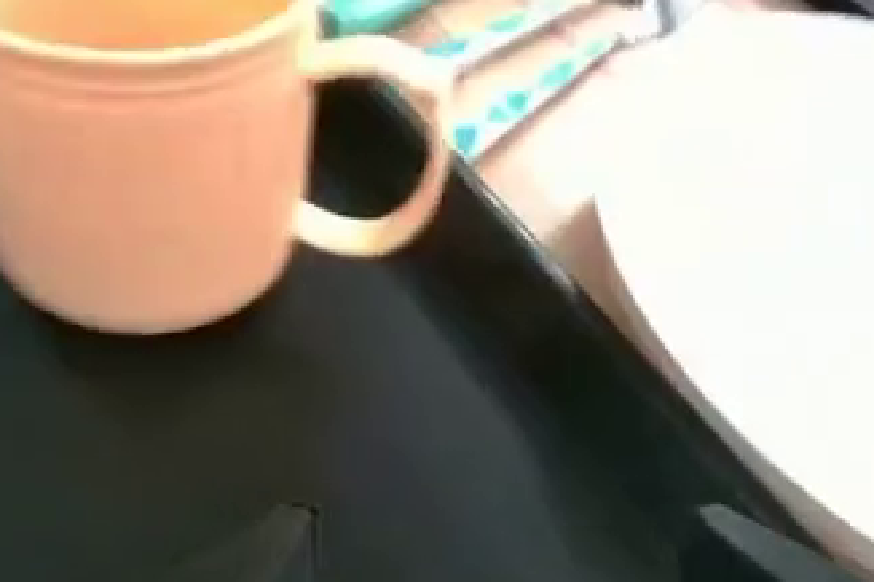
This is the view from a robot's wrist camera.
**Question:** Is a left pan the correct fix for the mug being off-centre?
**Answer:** yes

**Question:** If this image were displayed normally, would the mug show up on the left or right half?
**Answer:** left

